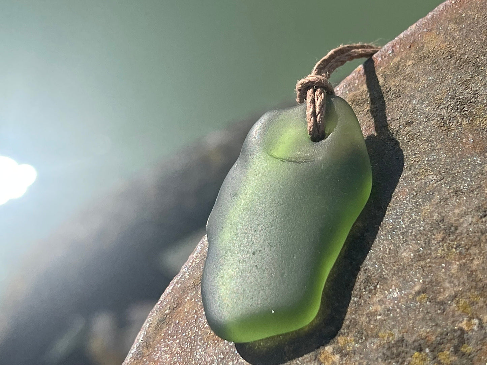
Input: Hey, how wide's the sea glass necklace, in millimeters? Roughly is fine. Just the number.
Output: 17
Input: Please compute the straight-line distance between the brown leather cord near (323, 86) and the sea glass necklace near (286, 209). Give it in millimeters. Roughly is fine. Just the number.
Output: 19
